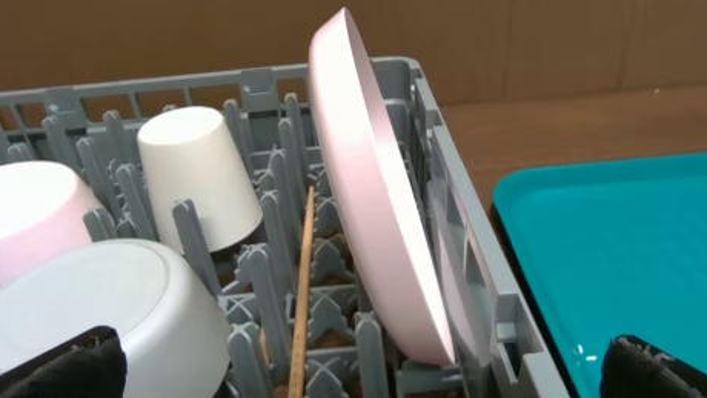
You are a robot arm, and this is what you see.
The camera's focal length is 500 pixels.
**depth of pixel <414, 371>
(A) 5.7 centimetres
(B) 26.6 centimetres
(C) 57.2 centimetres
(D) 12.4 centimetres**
B

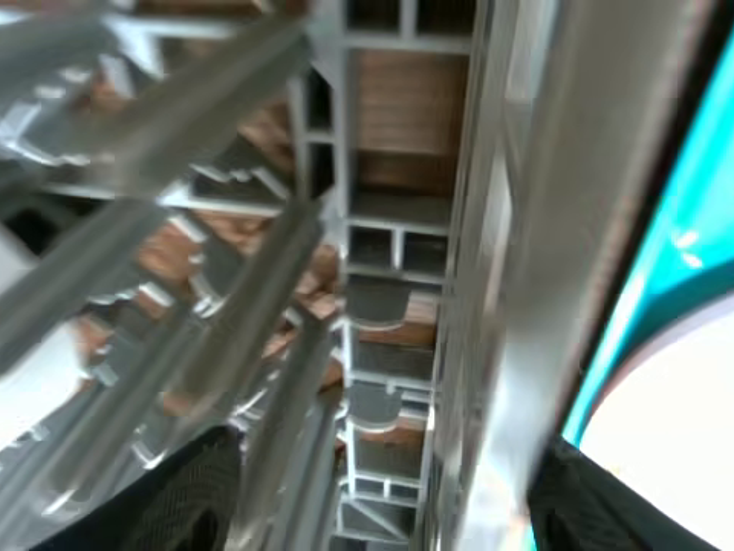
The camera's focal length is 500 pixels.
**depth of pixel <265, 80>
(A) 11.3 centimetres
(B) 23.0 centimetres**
A

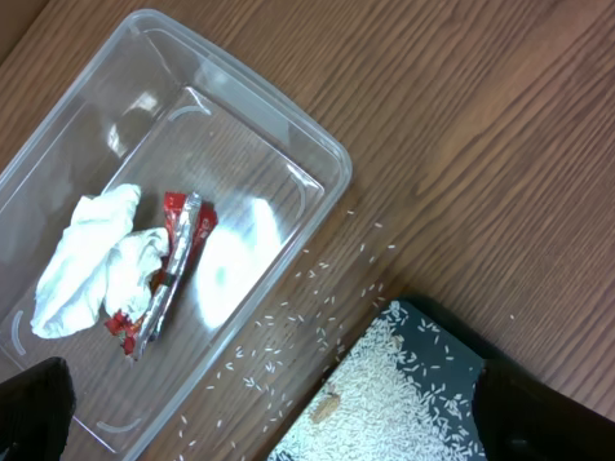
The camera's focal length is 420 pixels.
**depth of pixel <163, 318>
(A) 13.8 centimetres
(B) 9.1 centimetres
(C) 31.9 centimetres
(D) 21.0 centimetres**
C

